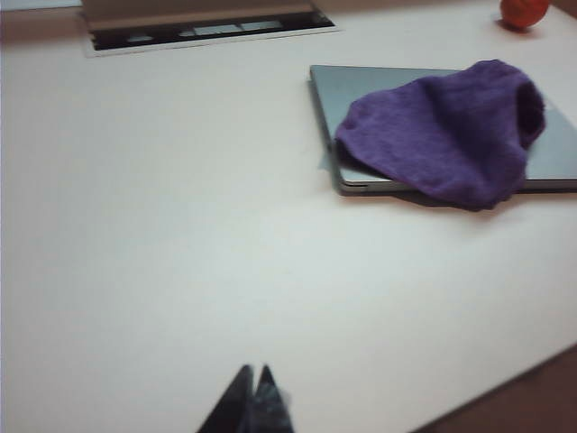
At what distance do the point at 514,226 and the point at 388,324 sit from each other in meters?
0.192

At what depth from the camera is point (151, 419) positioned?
274 millimetres

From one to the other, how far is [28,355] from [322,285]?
22.6 cm

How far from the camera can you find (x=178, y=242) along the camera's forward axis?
37.0cm

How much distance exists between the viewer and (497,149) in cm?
41.4

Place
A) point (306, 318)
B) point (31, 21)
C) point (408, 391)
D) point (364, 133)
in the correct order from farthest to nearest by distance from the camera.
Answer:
1. point (31, 21)
2. point (364, 133)
3. point (306, 318)
4. point (408, 391)

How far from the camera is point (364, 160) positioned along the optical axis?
0.427 m

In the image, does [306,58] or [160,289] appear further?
[306,58]

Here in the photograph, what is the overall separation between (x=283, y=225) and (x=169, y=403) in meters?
0.182

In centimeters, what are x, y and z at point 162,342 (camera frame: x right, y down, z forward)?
(-10.0, 9.4, 30.8)

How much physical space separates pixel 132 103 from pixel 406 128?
0.329 m

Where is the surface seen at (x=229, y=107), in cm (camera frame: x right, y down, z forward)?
(-8.3, -13.7, 51.2)

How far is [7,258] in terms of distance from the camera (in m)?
0.342

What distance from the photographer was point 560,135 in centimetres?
51.2

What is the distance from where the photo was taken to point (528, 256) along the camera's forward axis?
1.318 feet

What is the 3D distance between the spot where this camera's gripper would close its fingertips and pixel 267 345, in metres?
0.229

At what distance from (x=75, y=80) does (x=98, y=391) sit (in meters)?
0.398

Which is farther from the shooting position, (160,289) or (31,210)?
(31,210)

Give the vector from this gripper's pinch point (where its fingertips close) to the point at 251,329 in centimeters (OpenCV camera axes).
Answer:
(-2.6, 5.0, 22.7)

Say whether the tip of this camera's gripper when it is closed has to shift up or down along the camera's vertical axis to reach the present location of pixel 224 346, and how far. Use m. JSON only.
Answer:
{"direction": "down", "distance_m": 0.060}

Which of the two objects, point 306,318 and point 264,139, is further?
point 264,139

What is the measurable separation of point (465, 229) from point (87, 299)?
0.353 meters

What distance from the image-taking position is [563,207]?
17.87 inches

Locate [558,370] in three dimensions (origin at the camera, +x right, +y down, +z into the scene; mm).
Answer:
(212, 124, 332)

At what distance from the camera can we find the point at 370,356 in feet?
1.042

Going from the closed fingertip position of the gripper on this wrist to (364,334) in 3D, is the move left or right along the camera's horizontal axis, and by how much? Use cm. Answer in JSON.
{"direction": "right", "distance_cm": 6.4}

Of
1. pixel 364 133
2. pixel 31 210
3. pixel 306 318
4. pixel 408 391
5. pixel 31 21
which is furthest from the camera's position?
pixel 31 21
